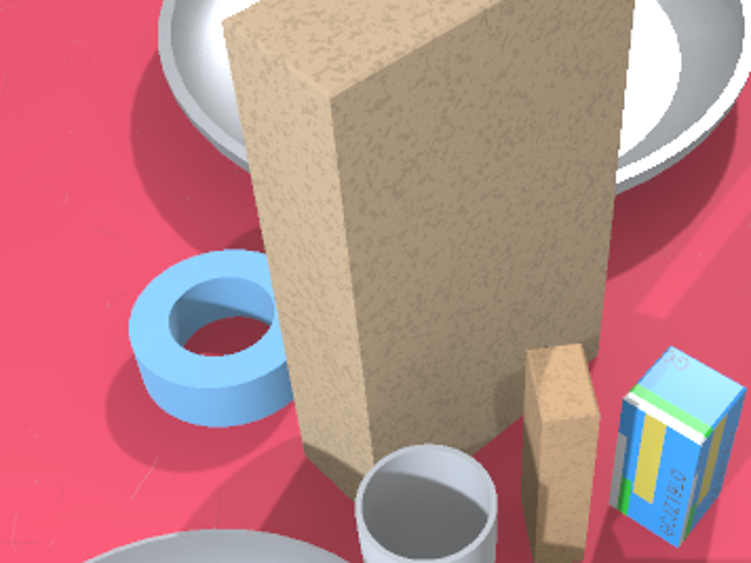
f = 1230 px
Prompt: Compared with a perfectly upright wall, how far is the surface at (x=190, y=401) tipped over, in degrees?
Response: 0°

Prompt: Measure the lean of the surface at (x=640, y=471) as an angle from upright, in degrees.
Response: 0°

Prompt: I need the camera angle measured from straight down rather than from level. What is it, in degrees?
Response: 43°

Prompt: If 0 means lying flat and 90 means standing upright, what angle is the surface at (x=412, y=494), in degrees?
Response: 89°

